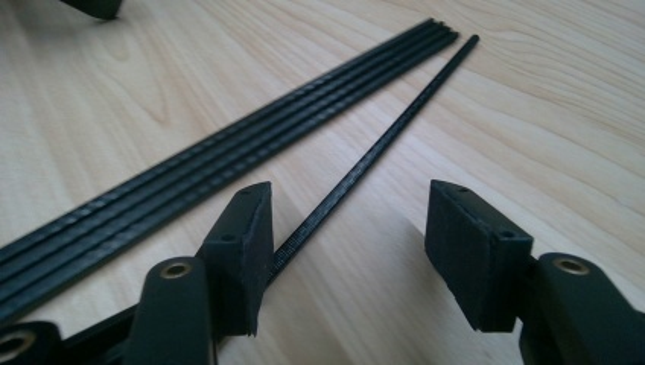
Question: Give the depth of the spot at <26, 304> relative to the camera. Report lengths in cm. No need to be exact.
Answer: 10 centimeters

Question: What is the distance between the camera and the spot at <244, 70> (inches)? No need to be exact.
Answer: 6 inches

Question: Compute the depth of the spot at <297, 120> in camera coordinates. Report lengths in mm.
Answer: 130 millimeters

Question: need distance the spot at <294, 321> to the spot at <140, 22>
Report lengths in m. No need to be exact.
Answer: 0.17 meters

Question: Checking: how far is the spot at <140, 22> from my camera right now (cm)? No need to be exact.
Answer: 17 centimeters

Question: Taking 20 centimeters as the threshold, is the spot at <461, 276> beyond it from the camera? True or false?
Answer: False

